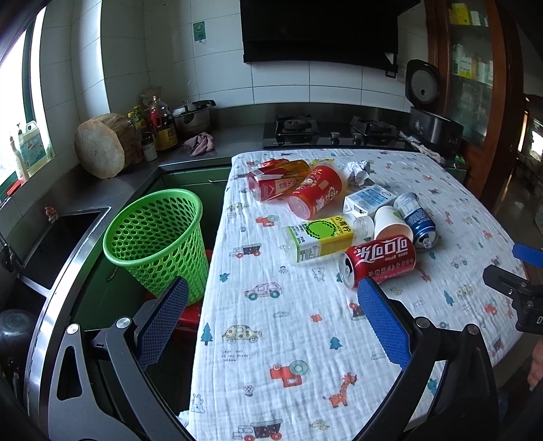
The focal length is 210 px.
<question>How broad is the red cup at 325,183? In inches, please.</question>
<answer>Approx. 2.6in</answer>
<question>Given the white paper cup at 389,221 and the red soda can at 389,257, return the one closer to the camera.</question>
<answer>The red soda can</answer>
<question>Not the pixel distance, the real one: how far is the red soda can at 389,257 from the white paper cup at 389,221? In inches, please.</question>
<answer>Approx. 3.0in</answer>
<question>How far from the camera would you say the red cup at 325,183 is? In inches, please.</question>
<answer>Approx. 15.8in</answer>
